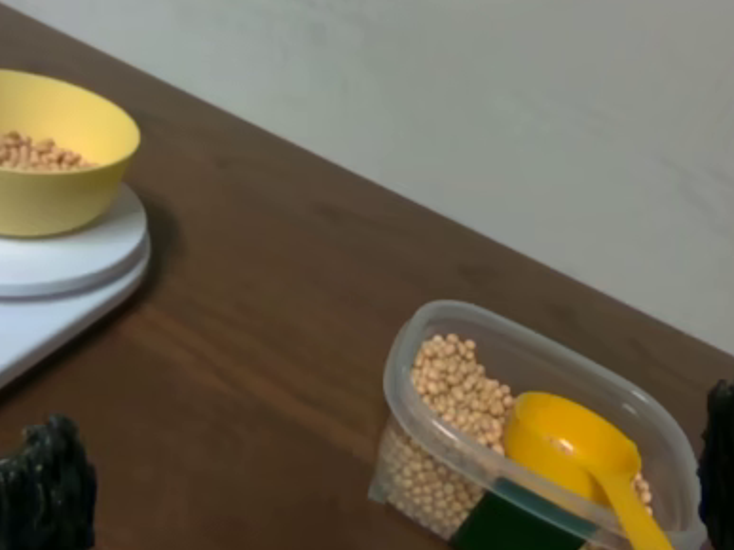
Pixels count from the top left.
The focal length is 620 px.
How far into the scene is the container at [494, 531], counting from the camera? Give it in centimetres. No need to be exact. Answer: 27cm, roughly.
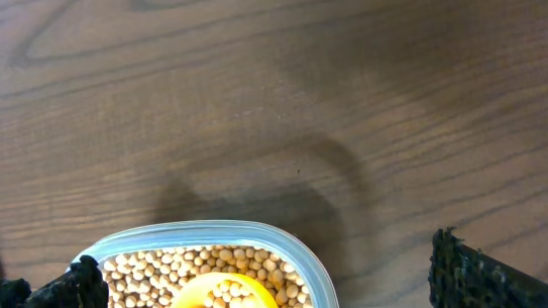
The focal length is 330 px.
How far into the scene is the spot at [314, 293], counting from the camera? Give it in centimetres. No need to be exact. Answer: 15cm, roughly.
